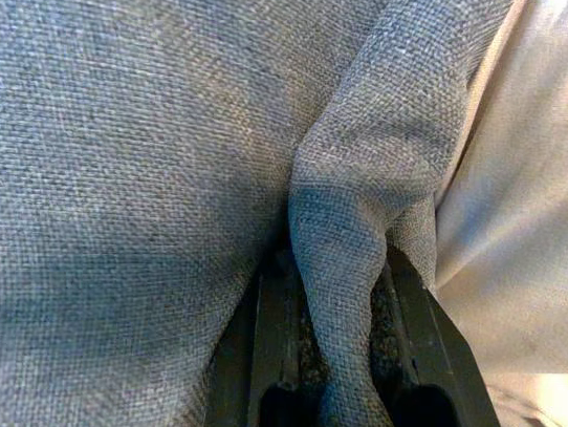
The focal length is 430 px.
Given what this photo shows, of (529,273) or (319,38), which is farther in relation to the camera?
(529,273)

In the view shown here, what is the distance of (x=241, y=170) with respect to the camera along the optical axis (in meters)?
0.07

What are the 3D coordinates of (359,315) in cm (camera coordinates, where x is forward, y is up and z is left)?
(6.9, -1.6, -1.2)

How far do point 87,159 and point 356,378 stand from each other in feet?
0.17

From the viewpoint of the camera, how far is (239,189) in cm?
7.3

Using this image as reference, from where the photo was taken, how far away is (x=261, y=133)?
72 millimetres

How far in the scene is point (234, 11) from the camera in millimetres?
65

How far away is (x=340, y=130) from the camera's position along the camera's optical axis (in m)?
0.07

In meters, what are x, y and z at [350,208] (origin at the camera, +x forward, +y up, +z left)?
(0.070, 0.001, -0.011)

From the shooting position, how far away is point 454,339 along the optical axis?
0.07m

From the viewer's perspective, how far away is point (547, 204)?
98mm

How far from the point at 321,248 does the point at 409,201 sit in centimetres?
1.8

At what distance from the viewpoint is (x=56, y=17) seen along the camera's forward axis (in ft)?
0.20

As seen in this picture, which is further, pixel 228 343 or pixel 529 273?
pixel 529 273

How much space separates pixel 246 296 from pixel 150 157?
0.03 m

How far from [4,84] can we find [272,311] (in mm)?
53

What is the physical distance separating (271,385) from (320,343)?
11 mm

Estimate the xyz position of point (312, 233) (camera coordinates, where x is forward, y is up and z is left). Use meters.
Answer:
(0.072, -0.003, -0.005)

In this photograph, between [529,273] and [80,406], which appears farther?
[529,273]

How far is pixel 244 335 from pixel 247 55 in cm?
4.5

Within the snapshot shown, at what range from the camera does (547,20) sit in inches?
3.33
